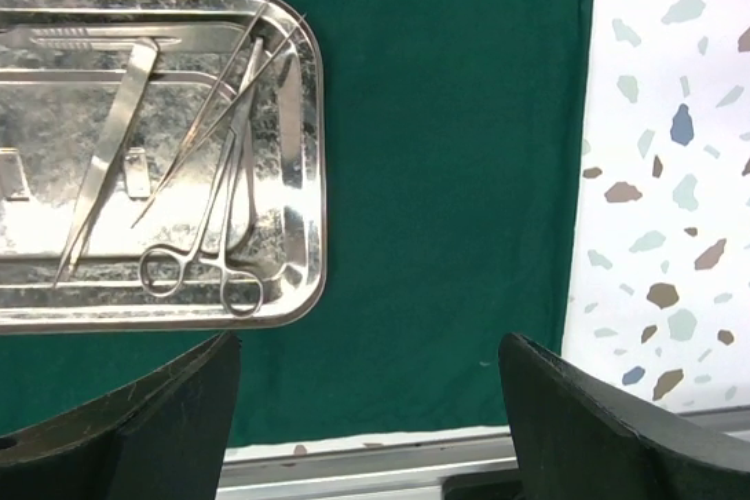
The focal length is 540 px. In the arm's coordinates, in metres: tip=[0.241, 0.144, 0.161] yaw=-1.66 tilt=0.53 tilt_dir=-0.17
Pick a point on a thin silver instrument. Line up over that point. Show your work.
Thin silver instrument: at (130, 95)
Spot straight below the gripper: (358, 220)
Gap right in the image ≈ -0.106 m
Gap up in the image ≈ 0.064 m
Image right, in the arm's axes = (cos(yaw), sin(yaw)) = (cos(-1.66), sin(-1.66)) = (-0.089, -0.996)
Image up, in the arm's axes = (-sin(yaw), cos(yaw)) = (0.996, -0.089)
Move = gap right · image right + gap up · image up = -0.106 · (-0.089, -0.996) + 0.064 · (0.996, -0.089) = (0.073, 0.100) m
Target = tip + move = (0.241, 0.144) + (0.073, 0.100) = (0.314, 0.244) m
Length of the move = √(0.073² + 0.100²) = 0.124 m
Lined up before moving (within 0.02 m)? 0.124 ≥ 0.02, so no
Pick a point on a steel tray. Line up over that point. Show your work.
Steel tray: at (13, 116)
Spot straight below the gripper: (358, 220)
Gap right in the image ≈ -0.162 m
Gap up in the image ≈ 0.055 m
Image right, in the arm's axes = (cos(yaw), sin(yaw)) = (cos(-1.66), sin(-1.66)) = (-0.089, -0.996)
Image up, in the arm's axes = (-sin(yaw), cos(yaw)) = (0.996, -0.089)
Move = gap right · image right + gap up · image up = -0.162 · (-0.089, -0.996) + 0.055 · (0.996, -0.089) = (0.069, 0.156) m
Target = tip + move = (0.241, 0.144) + (0.069, 0.156) = (0.310, 0.300) m
Length of the move = √(0.069² + 0.156²) = 0.171 m
Lined up before moving (within 0.02 m)? 0.171 ≥ 0.02, so no
